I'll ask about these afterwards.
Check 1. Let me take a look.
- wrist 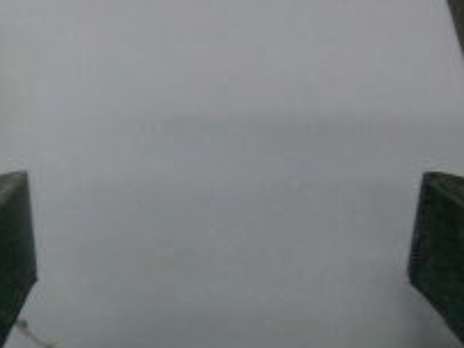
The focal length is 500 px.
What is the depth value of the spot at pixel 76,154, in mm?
143 millimeters

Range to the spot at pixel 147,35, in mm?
171 millimeters

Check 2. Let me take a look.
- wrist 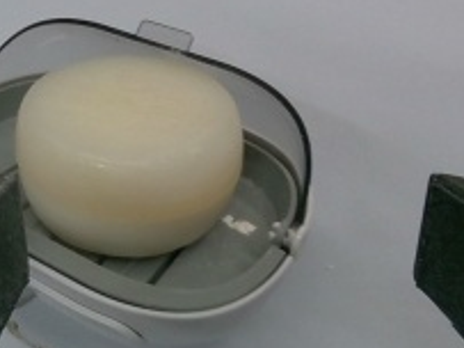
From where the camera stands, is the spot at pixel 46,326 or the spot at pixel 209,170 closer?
the spot at pixel 209,170

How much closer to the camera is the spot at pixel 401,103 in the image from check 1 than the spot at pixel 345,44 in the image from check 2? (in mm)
82 millimeters

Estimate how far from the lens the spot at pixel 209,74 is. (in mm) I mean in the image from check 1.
158 millimeters

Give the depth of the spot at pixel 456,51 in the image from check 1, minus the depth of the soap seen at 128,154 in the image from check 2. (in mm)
34 millimeters

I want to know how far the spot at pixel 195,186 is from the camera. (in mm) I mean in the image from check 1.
134 millimeters

